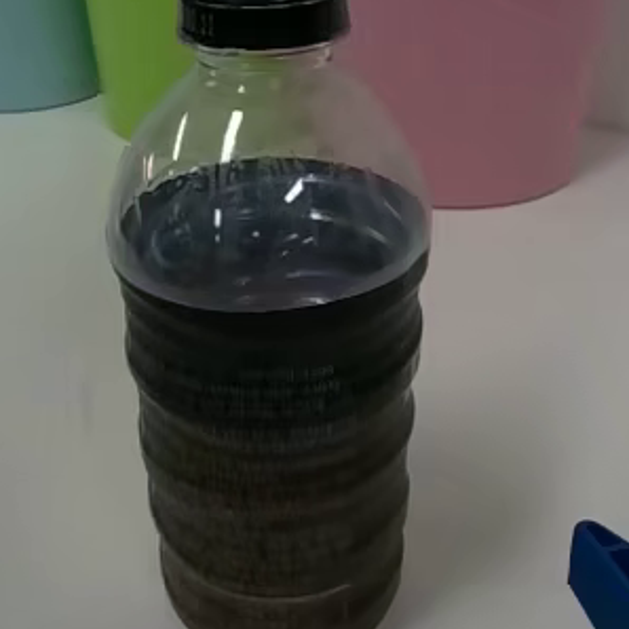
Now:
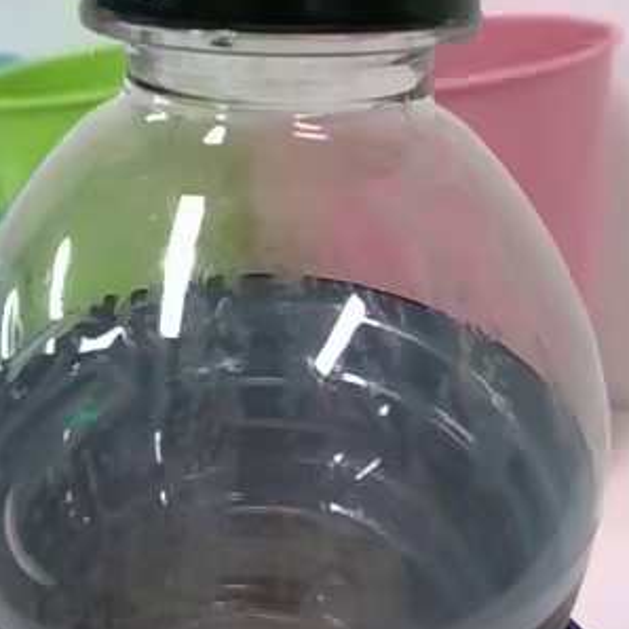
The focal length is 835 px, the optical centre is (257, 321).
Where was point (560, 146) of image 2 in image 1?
out of view
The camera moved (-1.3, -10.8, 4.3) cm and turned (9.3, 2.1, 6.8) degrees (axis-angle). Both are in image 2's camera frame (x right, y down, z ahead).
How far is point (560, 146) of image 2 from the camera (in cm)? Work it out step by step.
In image 1: out of view, so can't triangulate
Estimated depth ≈ 32.2 cm
